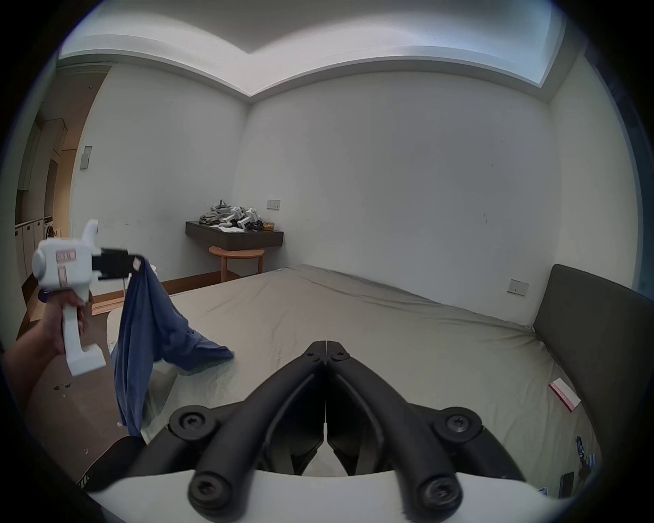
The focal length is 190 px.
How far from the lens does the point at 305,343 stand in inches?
25.78

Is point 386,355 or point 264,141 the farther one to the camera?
point 264,141

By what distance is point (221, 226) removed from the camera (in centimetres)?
148.0

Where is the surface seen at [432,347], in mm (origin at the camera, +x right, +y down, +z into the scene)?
(450, 366, 693)

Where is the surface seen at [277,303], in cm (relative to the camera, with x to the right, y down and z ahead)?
(-24.7, 20.6, 91.6)

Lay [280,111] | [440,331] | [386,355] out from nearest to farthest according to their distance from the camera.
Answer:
[386,355]
[440,331]
[280,111]

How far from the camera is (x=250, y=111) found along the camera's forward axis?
186.6cm

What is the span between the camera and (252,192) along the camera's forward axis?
1950 millimetres

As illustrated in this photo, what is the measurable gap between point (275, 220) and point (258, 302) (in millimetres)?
1139

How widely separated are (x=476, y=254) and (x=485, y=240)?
0.119m

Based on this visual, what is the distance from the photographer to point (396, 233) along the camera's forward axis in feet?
4.306

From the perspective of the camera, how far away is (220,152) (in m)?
1.792

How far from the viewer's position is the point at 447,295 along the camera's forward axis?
3.887 ft

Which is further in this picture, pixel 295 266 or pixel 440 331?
pixel 295 266

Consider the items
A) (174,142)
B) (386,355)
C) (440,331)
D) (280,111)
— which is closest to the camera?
(386,355)

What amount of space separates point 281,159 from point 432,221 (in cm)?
148.2

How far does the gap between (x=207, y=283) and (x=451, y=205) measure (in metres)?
2.608

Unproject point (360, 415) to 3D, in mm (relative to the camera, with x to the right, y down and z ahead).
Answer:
(13, 58, 57)

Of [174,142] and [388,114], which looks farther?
[174,142]

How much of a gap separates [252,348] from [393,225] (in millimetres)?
1176

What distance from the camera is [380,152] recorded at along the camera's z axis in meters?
1.274

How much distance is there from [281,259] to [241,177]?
115.0 centimetres

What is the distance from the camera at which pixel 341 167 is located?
1441 millimetres
